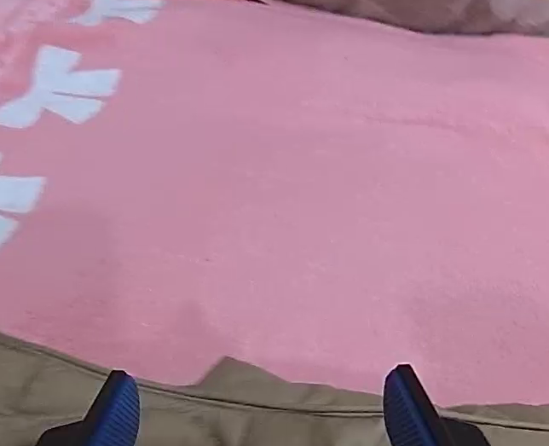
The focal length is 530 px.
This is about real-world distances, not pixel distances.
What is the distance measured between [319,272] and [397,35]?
1.097 feet

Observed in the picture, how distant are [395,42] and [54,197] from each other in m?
0.362

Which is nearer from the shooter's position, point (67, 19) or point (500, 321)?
point (500, 321)

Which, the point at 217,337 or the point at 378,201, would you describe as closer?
the point at 217,337

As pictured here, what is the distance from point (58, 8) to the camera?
0.480 m

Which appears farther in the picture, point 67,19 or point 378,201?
point 67,19

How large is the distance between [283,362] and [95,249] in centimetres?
12.8

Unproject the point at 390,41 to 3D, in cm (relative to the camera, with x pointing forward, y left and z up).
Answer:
(50.5, -11.8, 18.5)

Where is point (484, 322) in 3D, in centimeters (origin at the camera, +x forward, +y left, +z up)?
(28.4, -12.2, -5.7)

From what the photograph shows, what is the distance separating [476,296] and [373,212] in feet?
0.284

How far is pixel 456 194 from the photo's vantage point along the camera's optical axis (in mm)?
360

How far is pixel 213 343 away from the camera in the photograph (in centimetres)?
25.9

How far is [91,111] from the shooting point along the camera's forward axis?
0.391 metres

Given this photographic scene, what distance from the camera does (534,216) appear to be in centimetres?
35.2

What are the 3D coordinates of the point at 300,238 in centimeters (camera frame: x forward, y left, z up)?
(31.8, -1.6, -0.9)

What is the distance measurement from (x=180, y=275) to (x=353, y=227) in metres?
0.113

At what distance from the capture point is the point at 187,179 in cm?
34.5

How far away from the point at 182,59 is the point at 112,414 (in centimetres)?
39.7

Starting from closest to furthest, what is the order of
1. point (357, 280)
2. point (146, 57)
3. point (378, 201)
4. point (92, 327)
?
point (92, 327) < point (357, 280) < point (378, 201) < point (146, 57)

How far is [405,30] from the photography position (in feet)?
1.852

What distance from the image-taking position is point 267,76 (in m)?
0.439

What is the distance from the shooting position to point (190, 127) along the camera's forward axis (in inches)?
15.18

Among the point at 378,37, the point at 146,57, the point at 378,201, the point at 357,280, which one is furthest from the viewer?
the point at 378,37
